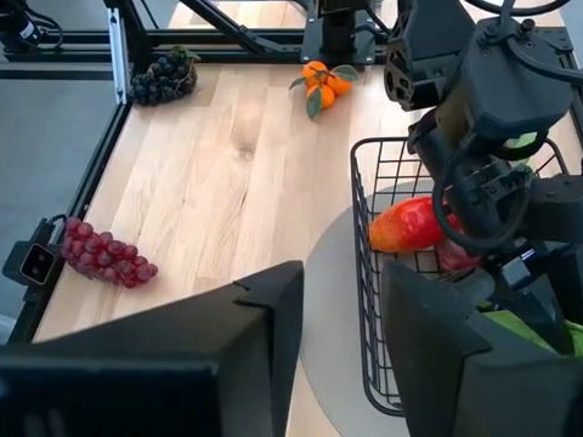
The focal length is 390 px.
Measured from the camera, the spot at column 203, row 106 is 685 mm away.
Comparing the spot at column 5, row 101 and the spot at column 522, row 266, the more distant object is the spot at column 5, row 101.
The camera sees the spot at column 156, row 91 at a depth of 671 mm.
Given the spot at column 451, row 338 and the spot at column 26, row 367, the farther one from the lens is the spot at column 451, row 338.
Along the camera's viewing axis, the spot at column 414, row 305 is 82 mm out.
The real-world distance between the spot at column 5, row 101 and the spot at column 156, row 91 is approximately 2194 mm.
